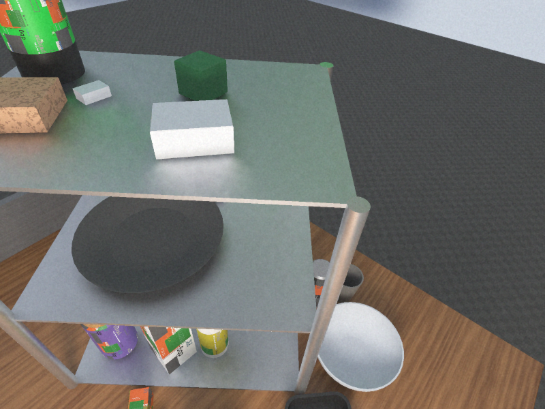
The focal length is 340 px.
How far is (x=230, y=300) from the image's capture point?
0.514 m

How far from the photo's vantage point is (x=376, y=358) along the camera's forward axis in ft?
2.349

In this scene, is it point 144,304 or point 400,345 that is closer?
point 144,304

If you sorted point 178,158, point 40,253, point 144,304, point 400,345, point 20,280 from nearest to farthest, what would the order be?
point 178,158 → point 144,304 → point 400,345 → point 20,280 → point 40,253

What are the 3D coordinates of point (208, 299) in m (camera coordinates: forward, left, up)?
(0.514, 0.097, -0.143)

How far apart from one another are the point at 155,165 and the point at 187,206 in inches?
12.25

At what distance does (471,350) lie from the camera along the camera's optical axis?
74.4 centimetres

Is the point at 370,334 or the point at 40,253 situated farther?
the point at 40,253

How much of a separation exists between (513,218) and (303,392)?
1852 mm

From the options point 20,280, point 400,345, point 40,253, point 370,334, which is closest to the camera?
point 400,345

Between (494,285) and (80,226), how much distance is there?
174.3 centimetres

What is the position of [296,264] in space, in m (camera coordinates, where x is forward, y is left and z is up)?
(0.568, -0.039, -0.099)

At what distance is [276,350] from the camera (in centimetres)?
71.9

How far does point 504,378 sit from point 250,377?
1.721ft

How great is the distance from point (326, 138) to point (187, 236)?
325mm

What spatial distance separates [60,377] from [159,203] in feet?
1.159

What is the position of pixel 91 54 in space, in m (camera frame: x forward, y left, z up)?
(0.512, 0.272, 0.225)

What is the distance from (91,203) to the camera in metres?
0.644

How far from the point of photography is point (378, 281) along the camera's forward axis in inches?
33.84

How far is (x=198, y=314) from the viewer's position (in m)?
0.496

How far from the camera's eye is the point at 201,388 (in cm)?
66.3

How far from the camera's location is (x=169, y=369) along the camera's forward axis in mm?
664
